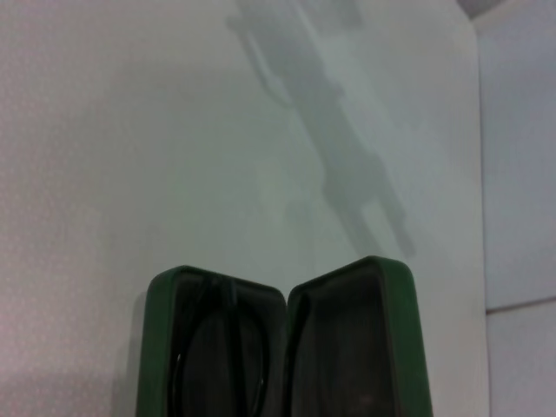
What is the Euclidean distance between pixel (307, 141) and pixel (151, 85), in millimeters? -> Somewhere around 125 millimeters.
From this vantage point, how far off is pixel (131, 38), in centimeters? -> Depth: 28.5 centimeters.
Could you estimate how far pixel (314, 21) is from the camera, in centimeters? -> Estimated at 41.7 centimeters.
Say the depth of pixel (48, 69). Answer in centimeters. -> Pixel (48, 69) sits about 24.3 centimeters away.
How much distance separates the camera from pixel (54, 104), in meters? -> Somewhere near 0.240 meters.
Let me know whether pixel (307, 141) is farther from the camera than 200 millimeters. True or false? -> true
